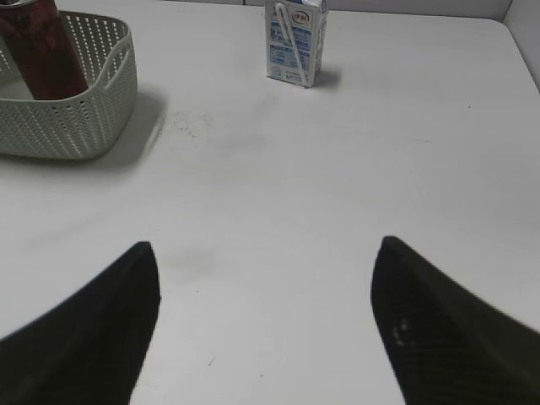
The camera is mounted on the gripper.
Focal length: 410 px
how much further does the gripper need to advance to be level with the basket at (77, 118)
around 265 mm
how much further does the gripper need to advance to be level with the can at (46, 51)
around 296 mm
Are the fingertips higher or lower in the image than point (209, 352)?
higher
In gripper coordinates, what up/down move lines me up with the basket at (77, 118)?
down: 24 mm
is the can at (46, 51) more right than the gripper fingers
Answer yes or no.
no
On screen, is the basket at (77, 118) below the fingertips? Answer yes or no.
no
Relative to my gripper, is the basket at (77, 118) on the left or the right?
left
